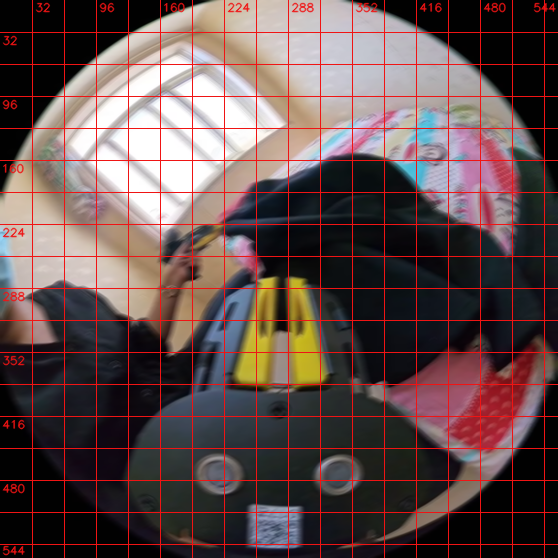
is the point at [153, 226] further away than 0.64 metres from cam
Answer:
Yes
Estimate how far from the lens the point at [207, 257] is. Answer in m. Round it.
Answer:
1.7
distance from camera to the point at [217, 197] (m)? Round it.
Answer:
1.5
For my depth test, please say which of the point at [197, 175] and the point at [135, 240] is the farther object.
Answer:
point at [197, 175]
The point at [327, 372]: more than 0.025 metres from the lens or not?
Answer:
Yes
